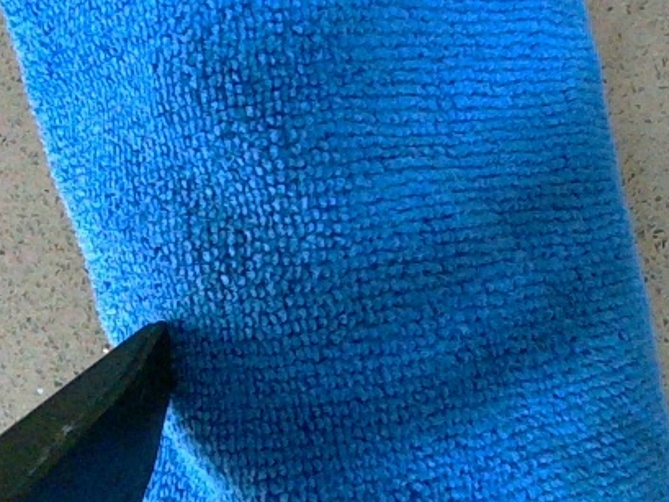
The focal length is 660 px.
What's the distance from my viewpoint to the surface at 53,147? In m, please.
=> 0.110 meters
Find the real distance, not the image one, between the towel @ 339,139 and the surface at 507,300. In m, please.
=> 0.035 meters
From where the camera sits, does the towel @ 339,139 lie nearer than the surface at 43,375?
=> Yes
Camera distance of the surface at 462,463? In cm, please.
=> 9.3 centimeters
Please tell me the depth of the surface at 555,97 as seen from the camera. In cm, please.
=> 10.7 centimeters
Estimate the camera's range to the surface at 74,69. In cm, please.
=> 10.3 centimeters
